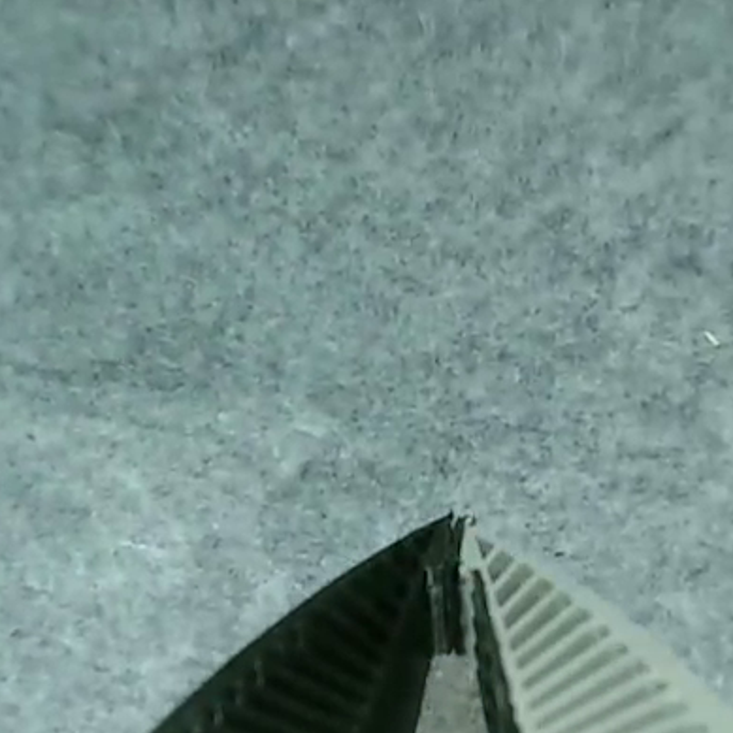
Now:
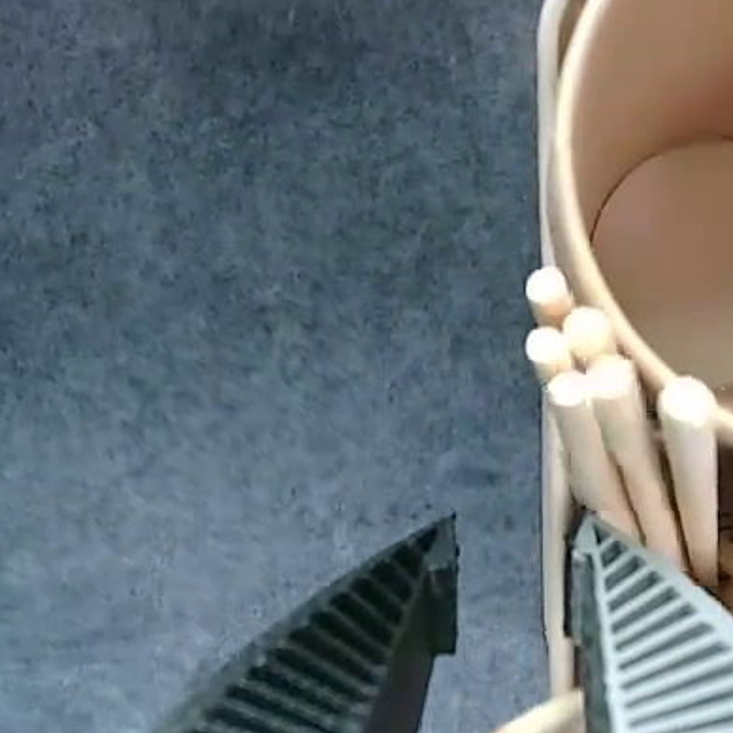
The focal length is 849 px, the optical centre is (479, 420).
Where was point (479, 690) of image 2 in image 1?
out of view
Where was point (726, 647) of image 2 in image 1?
on the gripper
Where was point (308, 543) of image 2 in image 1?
[719, 369]
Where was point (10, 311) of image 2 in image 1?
out of view
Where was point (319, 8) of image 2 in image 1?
out of view
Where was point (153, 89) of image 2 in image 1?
out of view
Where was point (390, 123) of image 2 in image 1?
out of view
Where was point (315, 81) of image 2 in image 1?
out of view
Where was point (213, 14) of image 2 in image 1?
out of view
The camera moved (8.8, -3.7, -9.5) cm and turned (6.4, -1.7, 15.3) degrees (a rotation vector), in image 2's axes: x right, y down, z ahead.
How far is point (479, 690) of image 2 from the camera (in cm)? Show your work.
Match in image 1: out of view, so can't triangulate
Depth ~ 23.5 cm
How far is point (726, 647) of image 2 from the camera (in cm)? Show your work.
Match in image 1: it moves with the camera, so can't triangulate
Depth ~ 9.9 cm
